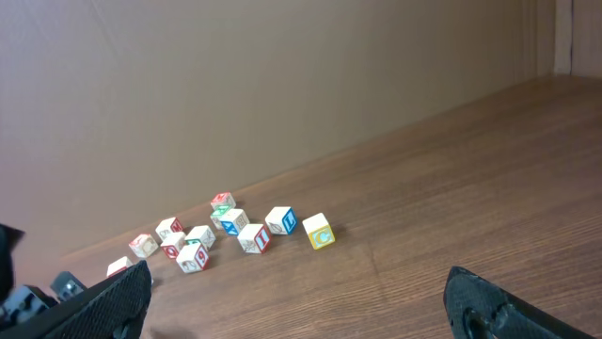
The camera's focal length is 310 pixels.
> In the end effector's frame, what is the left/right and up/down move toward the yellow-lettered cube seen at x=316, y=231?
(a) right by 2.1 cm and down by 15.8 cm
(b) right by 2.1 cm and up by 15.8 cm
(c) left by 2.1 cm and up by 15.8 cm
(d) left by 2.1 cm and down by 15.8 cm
a
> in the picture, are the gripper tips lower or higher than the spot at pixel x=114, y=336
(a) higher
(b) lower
a
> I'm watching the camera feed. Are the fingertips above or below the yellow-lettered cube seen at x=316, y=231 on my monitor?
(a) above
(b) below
b
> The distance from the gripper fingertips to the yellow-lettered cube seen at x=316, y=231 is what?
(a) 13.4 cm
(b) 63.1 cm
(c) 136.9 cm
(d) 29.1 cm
d
